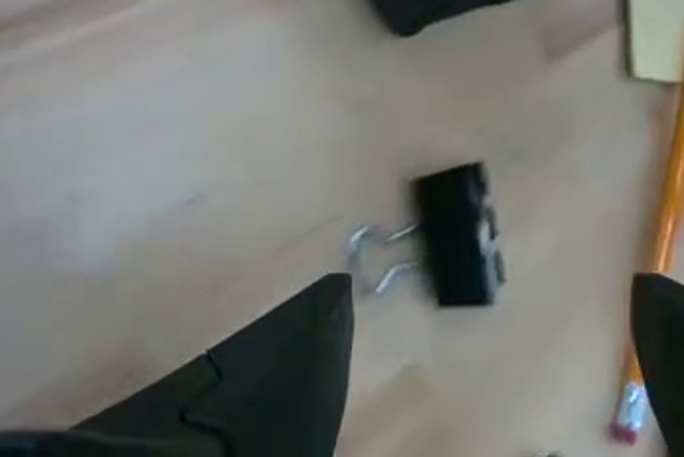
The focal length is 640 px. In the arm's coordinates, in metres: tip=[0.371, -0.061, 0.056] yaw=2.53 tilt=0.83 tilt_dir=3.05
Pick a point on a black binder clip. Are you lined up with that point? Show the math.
Black binder clip: at (455, 226)
Where the gripper would land if lowered straight down: (342, 279)
Gap right in the picture ≈ 0.026 m
Gap up in the picture ≈ 0.012 m
Picture right, in the arm's axes = (cos(yaw), sin(yaw)) = (cos(2.53), sin(2.53)) = (-0.819, 0.574)
Picture up, in the arm's axes = (-sin(yaw), cos(yaw)) = (-0.574, -0.819)
Move = gap right · picture right + gap up · picture up = 0.026 · (-0.819, 0.574) + 0.012 · (-0.574, -0.819) = (-0.028, 0.005) m
Target = tip + move = (0.371, -0.061) + (-0.028, 0.005) = (0.343, -0.056) m
Length of the move = √((-0.028)² + 0.005²) = 0.028 m
Lined up (within 0.02 m)? 0.028 ≥ 0.02, so no
